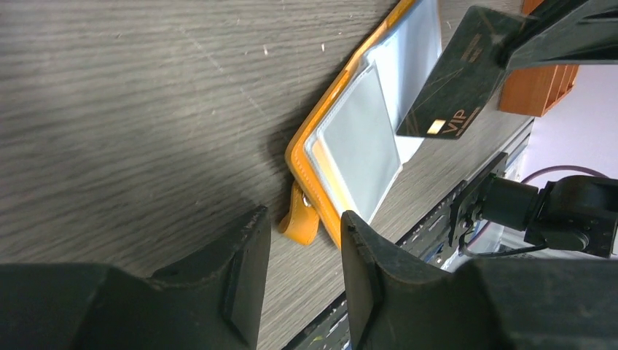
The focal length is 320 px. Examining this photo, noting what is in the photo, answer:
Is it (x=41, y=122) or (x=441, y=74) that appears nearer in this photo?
(x=41, y=122)

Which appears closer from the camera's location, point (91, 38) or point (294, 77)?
point (91, 38)

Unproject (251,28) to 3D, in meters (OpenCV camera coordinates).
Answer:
(-0.022, -0.056, 0.118)

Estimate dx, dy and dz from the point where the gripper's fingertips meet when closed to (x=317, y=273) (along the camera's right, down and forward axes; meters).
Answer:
(0.008, 0.043, 0.052)

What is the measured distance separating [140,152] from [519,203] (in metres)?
0.437

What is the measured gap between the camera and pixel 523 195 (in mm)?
397

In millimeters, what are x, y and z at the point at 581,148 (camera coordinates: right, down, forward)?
(520, -55, 595)

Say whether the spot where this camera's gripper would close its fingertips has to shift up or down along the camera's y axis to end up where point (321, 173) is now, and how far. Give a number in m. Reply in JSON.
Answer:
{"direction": "up", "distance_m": 0.020}

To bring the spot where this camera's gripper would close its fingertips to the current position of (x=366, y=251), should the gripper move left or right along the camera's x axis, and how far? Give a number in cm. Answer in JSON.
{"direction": "right", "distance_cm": 1.9}

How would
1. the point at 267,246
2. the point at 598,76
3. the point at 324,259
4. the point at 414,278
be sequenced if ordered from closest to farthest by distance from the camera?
the point at 414,278 < the point at 267,246 < the point at 324,259 < the point at 598,76

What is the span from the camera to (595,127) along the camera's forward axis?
1.861ft

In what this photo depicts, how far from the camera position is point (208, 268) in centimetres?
7.7

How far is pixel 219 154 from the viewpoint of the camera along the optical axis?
124 millimetres

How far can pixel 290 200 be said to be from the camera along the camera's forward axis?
162 mm

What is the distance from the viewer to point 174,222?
11.8 centimetres

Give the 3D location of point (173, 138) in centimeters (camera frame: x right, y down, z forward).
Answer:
(-4.7, -1.3, 10.8)

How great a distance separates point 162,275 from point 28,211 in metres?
0.046

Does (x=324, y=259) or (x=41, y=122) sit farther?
(x=324, y=259)

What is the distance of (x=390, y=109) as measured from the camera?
189 mm

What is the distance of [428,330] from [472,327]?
14 millimetres

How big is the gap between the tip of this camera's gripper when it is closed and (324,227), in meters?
0.046

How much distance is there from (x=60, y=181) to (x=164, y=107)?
0.036 metres

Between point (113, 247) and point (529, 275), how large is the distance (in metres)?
0.114

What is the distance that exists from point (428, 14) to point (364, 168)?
102mm

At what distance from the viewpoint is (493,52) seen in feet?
0.562

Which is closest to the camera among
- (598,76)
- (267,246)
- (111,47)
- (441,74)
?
(111,47)

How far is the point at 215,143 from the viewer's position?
121mm
